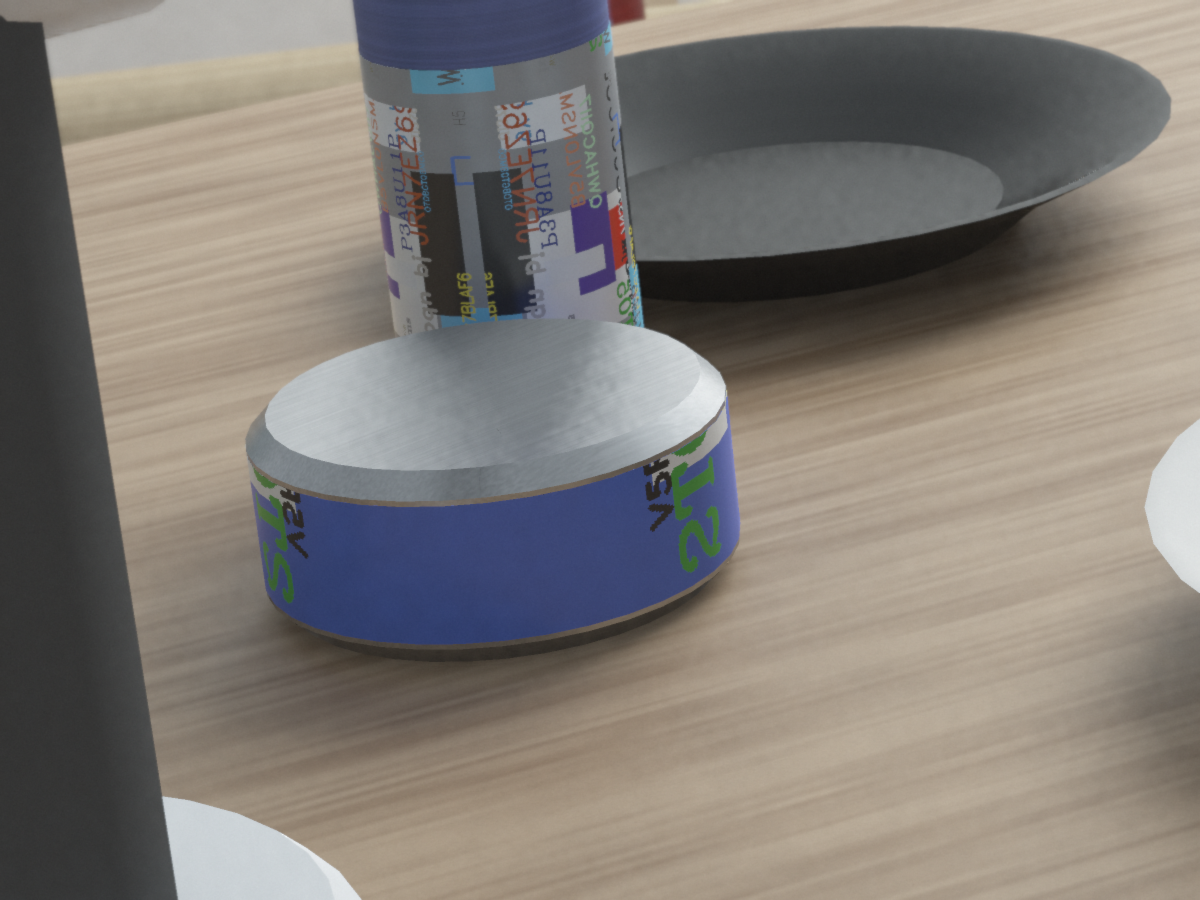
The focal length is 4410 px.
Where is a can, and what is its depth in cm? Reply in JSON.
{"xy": [494, 489], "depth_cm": 73.6}
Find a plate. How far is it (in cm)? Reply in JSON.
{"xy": [859, 151], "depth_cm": 99.5}
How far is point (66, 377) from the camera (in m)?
0.54
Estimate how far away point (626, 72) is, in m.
1.02
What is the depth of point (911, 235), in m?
0.88
